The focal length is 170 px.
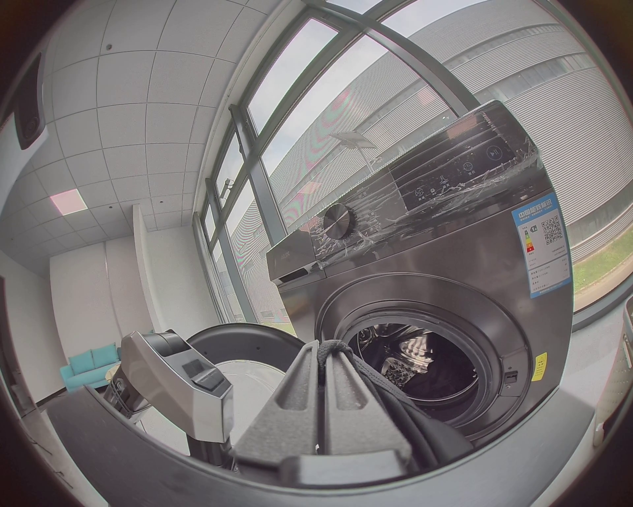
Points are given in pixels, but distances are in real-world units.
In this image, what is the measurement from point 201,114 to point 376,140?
2.18 meters

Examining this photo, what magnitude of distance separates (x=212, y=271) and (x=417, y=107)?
3.98m

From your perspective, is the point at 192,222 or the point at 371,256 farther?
the point at 192,222

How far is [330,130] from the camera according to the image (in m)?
1.01

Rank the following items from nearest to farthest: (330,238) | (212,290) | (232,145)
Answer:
(330,238) < (232,145) < (212,290)

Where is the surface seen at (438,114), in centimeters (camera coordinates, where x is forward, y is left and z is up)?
(56.1, -57.6, 65.7)

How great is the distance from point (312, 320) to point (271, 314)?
182.3 centimetres

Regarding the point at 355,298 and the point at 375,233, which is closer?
the point at 375,233

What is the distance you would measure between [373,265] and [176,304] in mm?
4096

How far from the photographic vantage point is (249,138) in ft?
5.21

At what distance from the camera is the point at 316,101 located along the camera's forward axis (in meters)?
1.02

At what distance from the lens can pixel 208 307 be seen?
10.566 feet

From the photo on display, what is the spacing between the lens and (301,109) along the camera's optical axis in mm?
1123

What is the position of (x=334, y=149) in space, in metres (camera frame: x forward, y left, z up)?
(1.019, -0.113, 0.683)

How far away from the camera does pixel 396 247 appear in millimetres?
228

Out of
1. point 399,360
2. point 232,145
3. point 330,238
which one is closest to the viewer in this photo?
point 330,238

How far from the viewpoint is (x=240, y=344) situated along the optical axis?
1.121 ft

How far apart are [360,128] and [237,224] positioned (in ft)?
6.45

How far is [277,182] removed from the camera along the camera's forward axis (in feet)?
4.88

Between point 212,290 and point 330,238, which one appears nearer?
point 330,238

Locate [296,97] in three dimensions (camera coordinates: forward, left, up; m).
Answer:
(1.064, 0.161, 1.229)

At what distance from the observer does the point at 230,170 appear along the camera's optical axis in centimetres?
210.3

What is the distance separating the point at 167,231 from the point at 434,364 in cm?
486.0
